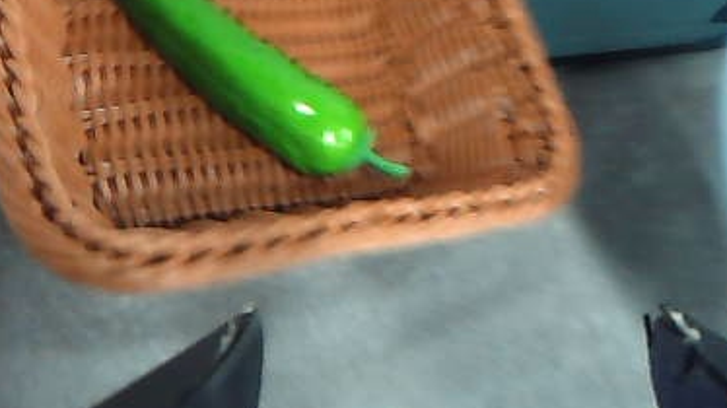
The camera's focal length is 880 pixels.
I need to line up with the green pepper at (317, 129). How far sideways, in inches?
1.9 inches left.
Moving forward 5 inches along where it's aimed, does the hand stay short of the brown wicker basket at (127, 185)? (Y/N)
Y.
Is the brown wicker basket on the left or right of the gripper as seen in the photo?
Left.
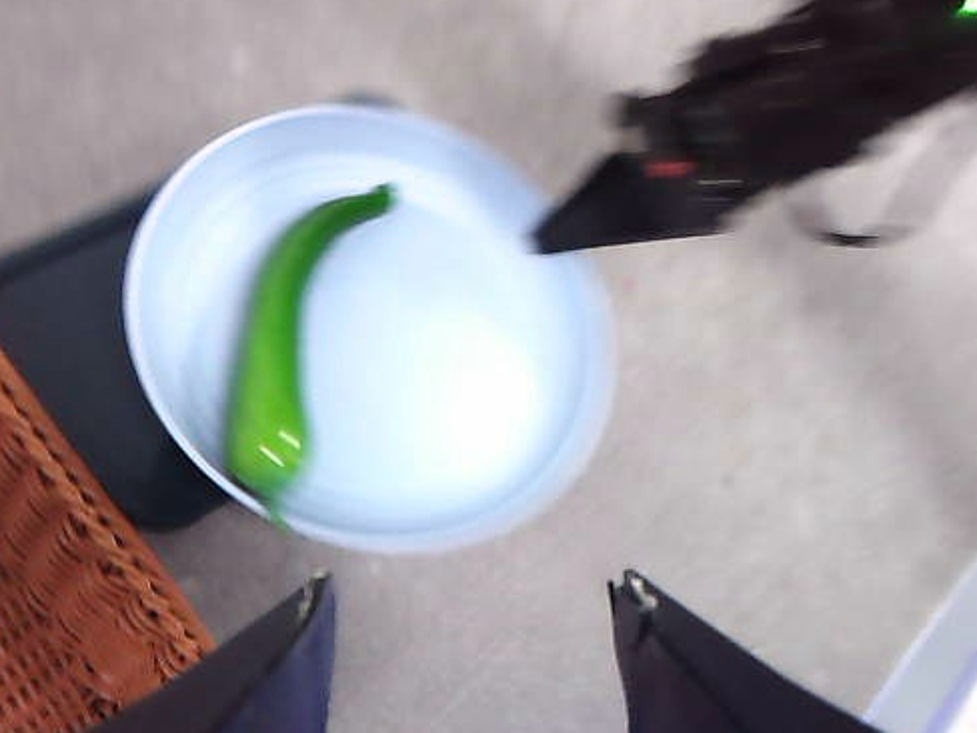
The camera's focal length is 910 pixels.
I need to line up with the pepper at (269, 413). How far sideways, in inches?
3.1 inches left.
Moving forward 17 inches along where it's aimed, does the hand stay short of the pepper at (269, 413)? (Y/N)
N.
